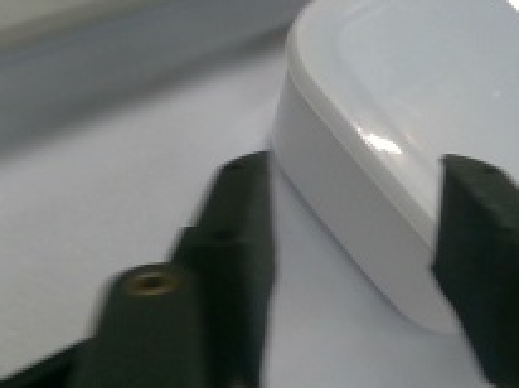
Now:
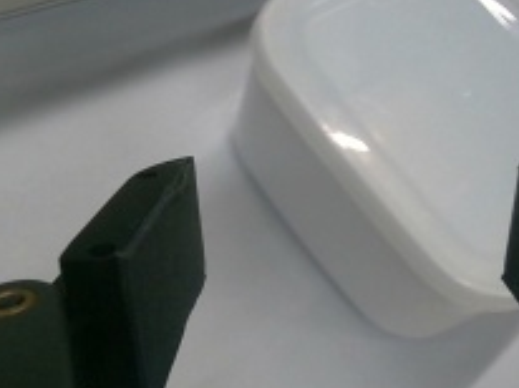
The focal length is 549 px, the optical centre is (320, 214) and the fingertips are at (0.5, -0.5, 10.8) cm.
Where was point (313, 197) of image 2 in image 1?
[349, 198]
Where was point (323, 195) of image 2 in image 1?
[358, 195]
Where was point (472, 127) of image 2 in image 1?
[501, 125]
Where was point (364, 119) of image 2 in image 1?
[395, 121]
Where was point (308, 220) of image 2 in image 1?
[344, 220]
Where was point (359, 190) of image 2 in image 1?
[392, 189]
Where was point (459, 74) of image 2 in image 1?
[489, 74]
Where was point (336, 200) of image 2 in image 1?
[370, 199]
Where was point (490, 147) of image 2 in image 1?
[518, 144]
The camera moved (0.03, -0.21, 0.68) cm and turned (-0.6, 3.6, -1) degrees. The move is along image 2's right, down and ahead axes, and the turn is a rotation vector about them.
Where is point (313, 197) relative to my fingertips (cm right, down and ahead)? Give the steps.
Same point in image 1: (349, 198)
Lens distortion: small
Corrected for the turn = (349, 198) rotated by (0.6, -3.6, 1) degrees = (315, 192)
Shift in y = 192 - 197 = -5 px, too small to triangulate
Depth ~ 18.6 cm
Right of the camera = (x - centre x) * depth / focal length = (313 - 320) * 18.6 / 549 = -0.2 cm
Down from the camera = (y - centre y) * depth / focal length = (197 - 214) * 18.6 / 549 = -0.6 cm
From the fingertips = (right, down, depth) - fingertips = (-0.2, -0.6, 18.6) - (0.5, -0.5, 10.8) = (-0.7, -0.1, 7.8) cm
Between the fingers? no
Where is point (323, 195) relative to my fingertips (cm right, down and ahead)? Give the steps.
Same point in image 1: (358, 195)
Lens distortion: small
Corrected for the turn = (358, 195) rotated by (0.6, -3.6, 1) degrees = (324, 190)
Shift in y = 190 - 195 = -5 px, too small to triangulate
Depth ~ 18.0 cm
Right of the camera = (x - centre x) * depth / focal length = (323 - 320) * 18.0 / 549 = 0.1 cm
Down from the camera = (y - centre y) * depth / focal length = (195 - 214) * 18.0 / 549 = -0.6 cm
From the fingertips = (right, down, depth) - fingertips = (0.1, -0.6, 18.0) - (0.5, -0.5, 10.8) = (-0.4, -0.1, 7.2) cm
Between the fingers? no
